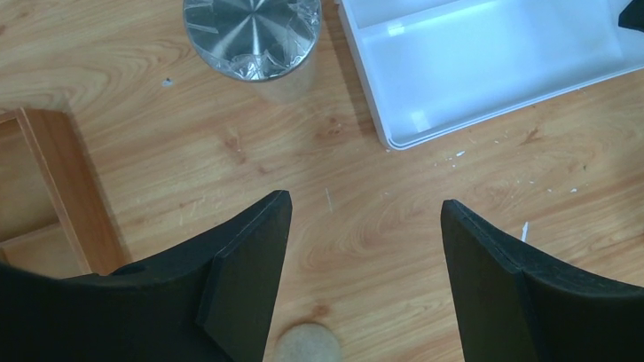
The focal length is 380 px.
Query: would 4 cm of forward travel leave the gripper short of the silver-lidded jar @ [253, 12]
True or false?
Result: true
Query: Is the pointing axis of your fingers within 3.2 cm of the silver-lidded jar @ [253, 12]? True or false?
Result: false
